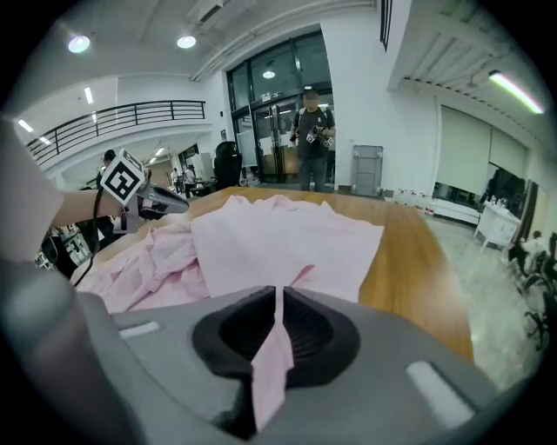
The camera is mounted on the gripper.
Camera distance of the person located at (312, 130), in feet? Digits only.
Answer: 4.2
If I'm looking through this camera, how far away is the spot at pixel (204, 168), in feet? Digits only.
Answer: 15.8
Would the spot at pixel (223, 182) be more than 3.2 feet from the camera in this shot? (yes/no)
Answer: Yes
